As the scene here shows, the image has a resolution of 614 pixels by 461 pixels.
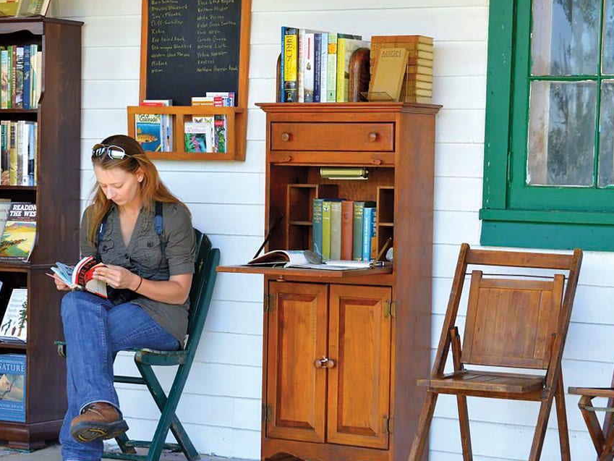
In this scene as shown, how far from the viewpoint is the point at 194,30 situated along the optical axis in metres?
8.23

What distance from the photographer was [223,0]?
813 centimetres

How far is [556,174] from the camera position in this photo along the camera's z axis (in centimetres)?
733

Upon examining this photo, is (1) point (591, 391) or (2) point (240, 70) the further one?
(2) point (240, 70)

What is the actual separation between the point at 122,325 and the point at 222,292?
111cm

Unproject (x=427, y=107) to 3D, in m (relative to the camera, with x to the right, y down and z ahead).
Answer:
(0.51, -0.52, 7.24)

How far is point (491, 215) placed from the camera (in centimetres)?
738

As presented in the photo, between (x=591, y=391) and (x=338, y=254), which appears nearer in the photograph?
(x=591, y=391)

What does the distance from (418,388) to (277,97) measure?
4.61 ft

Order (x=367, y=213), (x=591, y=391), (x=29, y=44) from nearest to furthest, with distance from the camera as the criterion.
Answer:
(x=591, y=391) → (x=367, y=213) → (x=29, y=44)

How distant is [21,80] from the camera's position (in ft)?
27.5

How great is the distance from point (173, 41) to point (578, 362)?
8.40ft

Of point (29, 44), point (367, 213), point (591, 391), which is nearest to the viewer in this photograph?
point (591, 391)

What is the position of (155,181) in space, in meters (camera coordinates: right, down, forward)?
(-0.67, -0.22, 7.54)

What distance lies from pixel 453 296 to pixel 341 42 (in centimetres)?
119

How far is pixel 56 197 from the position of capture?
331 inches

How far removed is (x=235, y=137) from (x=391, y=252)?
1196 mm

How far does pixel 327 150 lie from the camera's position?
7186 millimetres

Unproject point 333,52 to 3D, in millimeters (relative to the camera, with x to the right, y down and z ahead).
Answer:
(113, -749, 7210)

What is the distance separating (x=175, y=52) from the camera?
8287mm

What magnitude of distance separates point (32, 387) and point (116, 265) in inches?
43.1

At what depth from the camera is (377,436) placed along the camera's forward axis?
7.11 metres
